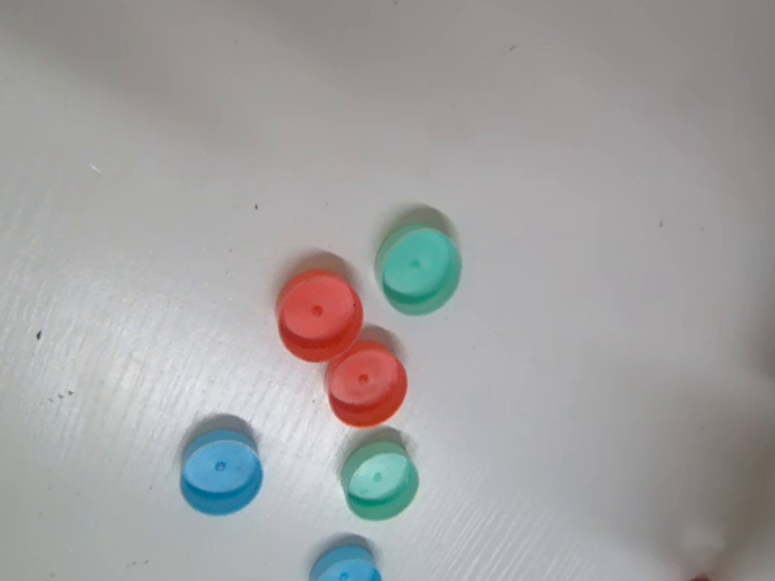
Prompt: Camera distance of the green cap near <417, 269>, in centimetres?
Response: Approx. 20.0 cm.

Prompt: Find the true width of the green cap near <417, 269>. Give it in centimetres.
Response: Approx. 2.9 cm.

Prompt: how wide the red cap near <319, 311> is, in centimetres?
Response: Approx. 2.7 cm.

